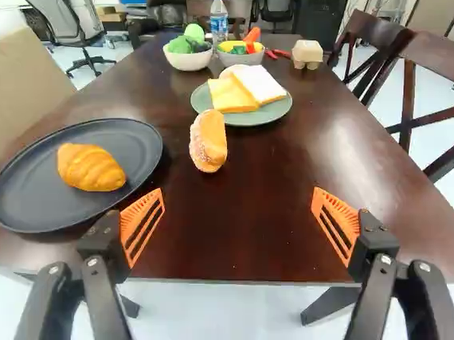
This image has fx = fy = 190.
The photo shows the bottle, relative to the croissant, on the right.
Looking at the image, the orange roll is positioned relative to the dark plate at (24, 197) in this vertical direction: up.
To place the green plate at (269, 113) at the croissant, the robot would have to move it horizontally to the left in the image.
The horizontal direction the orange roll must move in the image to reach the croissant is left.
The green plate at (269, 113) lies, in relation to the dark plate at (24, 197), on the right side of it in the image.
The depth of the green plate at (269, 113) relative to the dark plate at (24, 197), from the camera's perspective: farther.
